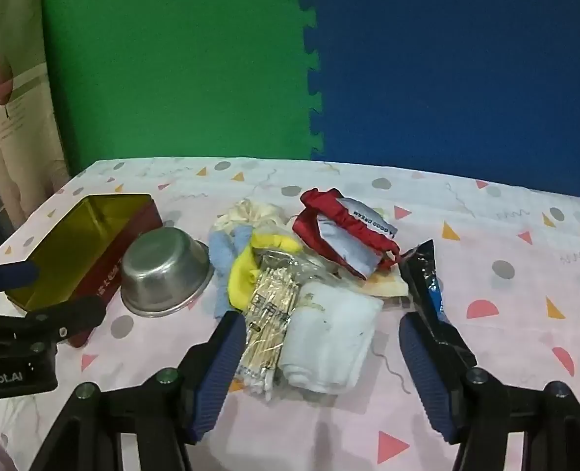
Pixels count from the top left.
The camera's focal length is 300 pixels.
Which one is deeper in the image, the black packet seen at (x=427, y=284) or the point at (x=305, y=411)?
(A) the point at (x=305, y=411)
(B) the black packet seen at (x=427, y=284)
B
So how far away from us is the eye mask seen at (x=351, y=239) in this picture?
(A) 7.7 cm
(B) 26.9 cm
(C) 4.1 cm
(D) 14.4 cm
B
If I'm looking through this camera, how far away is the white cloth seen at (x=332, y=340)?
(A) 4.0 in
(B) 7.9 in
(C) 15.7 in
B
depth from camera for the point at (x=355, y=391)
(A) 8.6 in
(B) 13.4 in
A
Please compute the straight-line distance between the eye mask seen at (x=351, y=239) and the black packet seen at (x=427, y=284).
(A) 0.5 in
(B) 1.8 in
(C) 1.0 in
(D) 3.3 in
D
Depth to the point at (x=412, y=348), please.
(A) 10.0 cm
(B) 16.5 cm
A
